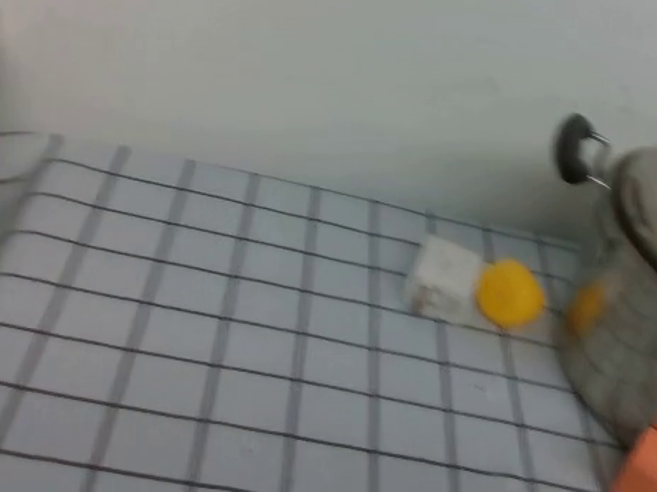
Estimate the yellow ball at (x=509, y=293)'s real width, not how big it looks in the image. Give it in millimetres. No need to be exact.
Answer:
about 47 mm
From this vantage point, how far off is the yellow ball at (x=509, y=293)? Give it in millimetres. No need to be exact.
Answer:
about 649 mm
